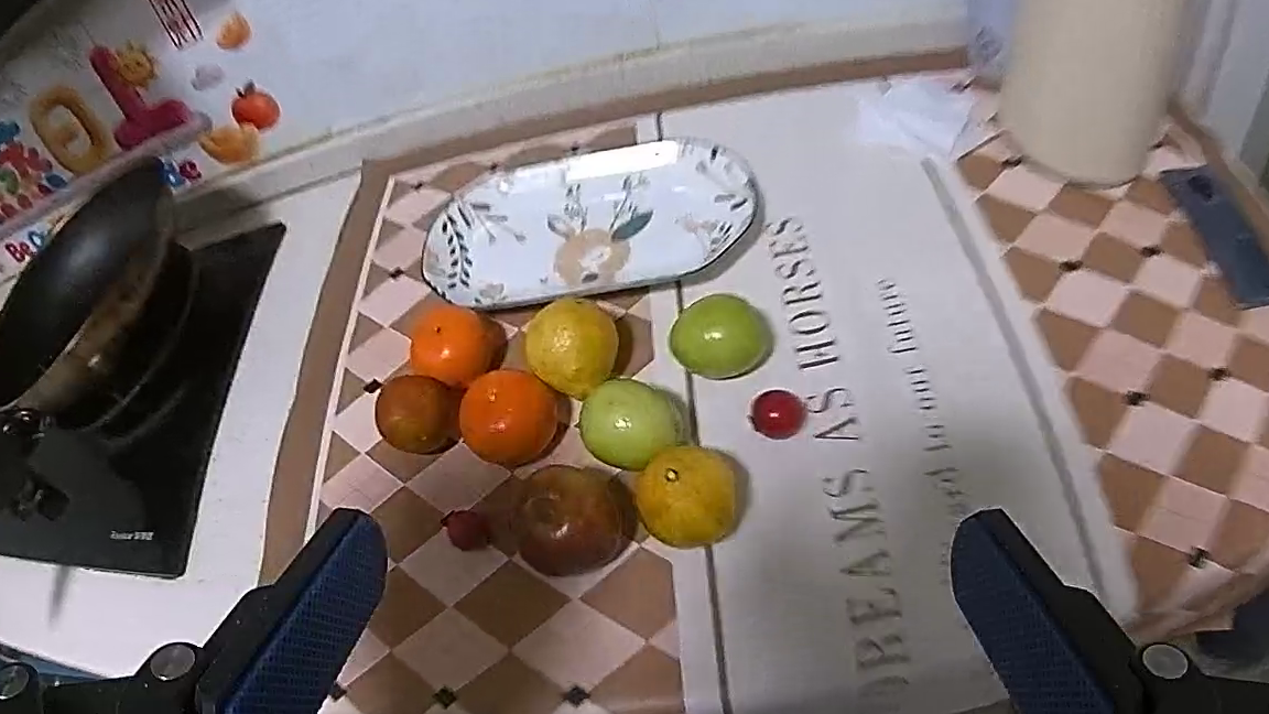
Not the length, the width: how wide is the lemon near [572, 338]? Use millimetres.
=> Approx. 62 millimetres
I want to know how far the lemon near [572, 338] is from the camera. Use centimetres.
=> Approx. 42.7 centimetres
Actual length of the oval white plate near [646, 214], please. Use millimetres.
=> Approx. 278 millimetres
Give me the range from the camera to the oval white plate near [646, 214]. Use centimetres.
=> Approx. 54.6 centimetres
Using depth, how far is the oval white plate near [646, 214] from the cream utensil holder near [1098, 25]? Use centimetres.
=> Approx. 38.4 centimetres
